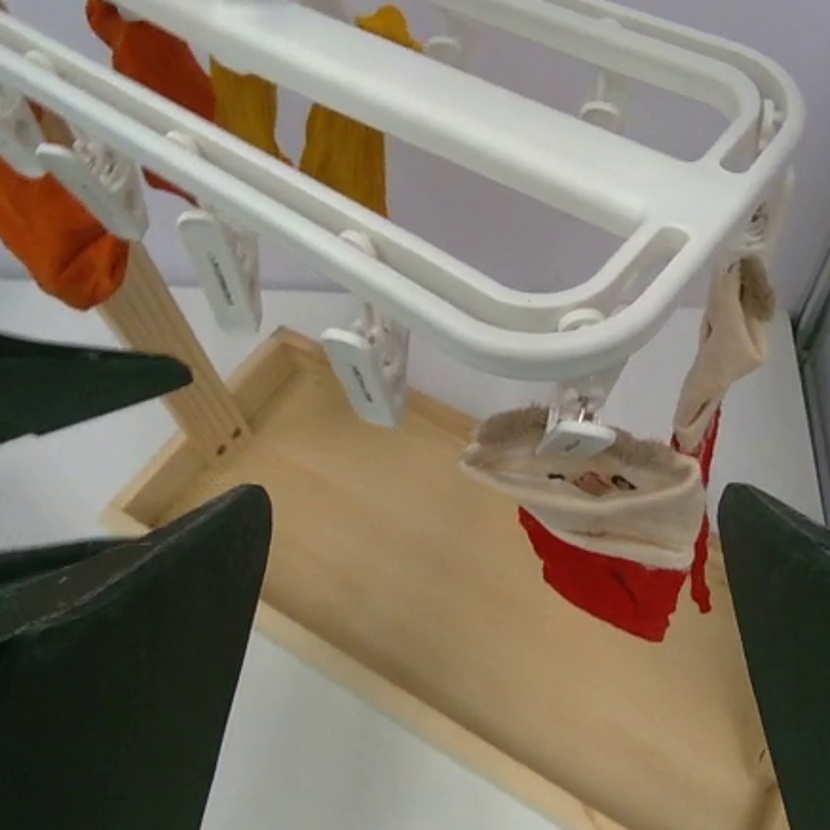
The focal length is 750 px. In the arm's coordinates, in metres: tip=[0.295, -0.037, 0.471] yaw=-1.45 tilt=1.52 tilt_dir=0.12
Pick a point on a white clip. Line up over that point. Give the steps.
White clip: at (367, 354)
Where the gripper would land: (508, 822)
Offset right in the picture ~ -0.035 m
Offset up in the picture ~ 0.057 m
Picture right, in the arm's axes = (cos(yaw), sin(yaw)) = (cos(-1.45), sin(-1.45)) = (0.121, -0.993)
Picture up, in the arm's axes = (-sin(yaw), cos(yaw)) = (0.993, 0.121)
Move = offset right * picture right + offset up * picture up = -0.035 * (0.121, -0.993) + 0.057 * (0.993, 0.121) = (0.052, 0.042) m
Goal = tip + move = (0.295, -0.037) + (0.052, 0.042) = (0.347, 0.005) m
Length of the move = sqrt(0.052**2 + 0.042**2) = 0.067 m
Lined up before the move (within 0.02 m)? 0.067 >= 0.02, so no
